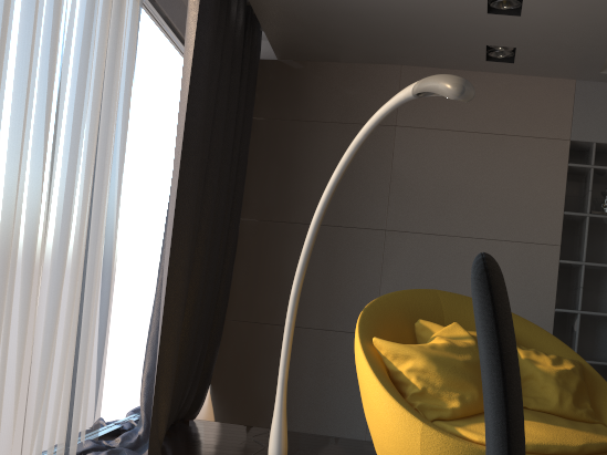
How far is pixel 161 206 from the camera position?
6499 mm

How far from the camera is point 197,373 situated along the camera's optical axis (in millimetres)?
6260

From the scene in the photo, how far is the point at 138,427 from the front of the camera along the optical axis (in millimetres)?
5092

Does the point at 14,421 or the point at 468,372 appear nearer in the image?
the point at 14,421

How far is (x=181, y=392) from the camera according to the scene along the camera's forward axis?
5670 millimetres

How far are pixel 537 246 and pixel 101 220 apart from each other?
2.86 m

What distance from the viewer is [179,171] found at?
500 cm

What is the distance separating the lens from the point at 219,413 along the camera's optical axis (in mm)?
6698

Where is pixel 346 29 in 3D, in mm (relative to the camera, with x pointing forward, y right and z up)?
(5859, 264, 1170)

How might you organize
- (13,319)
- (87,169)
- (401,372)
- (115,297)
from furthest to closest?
(115,297) > (87,169) > (401,372) > (13,319)

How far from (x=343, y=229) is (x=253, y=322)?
0.98 meters

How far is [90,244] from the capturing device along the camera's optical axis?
4.81 meters

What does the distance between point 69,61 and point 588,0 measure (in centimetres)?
247

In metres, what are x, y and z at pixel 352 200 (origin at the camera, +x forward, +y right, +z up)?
(6.54, 0.33, 0.18)

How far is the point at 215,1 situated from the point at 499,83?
2.14 m

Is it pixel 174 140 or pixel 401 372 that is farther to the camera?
pixel 174 140

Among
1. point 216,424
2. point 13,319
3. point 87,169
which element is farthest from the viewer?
point 216,424

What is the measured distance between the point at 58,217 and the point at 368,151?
2687 mm

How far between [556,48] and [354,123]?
59.8 inches

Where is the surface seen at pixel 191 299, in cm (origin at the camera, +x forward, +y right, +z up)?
(561, -62, -41)

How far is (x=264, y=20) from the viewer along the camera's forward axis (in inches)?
233

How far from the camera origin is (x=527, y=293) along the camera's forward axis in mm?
6230

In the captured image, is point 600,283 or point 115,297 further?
point 600,283
